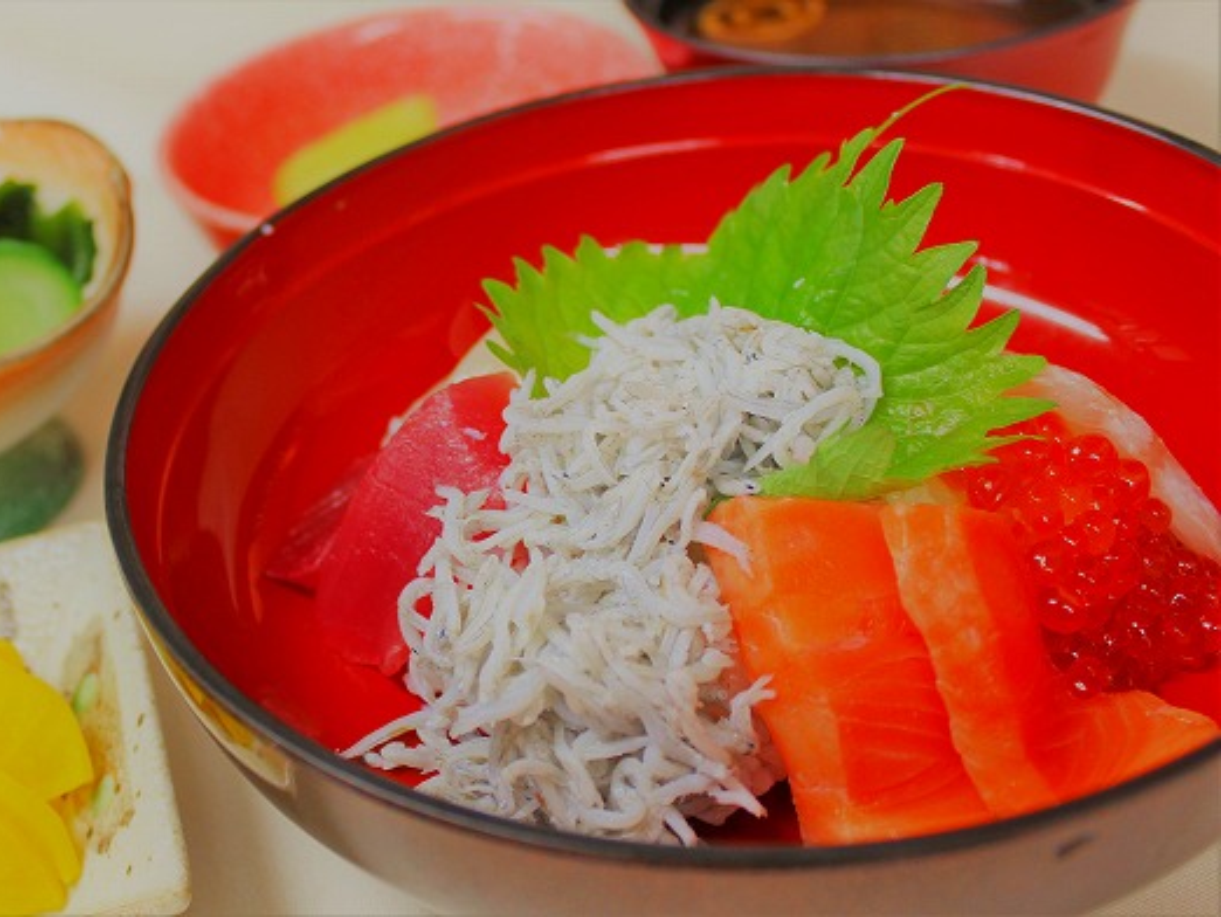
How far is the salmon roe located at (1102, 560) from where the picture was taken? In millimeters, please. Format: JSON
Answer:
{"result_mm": 290}
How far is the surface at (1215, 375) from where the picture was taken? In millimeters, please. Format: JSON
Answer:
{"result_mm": 331}
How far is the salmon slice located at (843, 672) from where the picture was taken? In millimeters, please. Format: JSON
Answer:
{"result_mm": 276}
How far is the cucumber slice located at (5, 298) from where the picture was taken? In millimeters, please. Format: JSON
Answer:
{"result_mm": 424}
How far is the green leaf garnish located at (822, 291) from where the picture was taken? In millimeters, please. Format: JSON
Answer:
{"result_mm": 326}
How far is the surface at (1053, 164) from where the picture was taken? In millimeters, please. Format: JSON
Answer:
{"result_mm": 352}
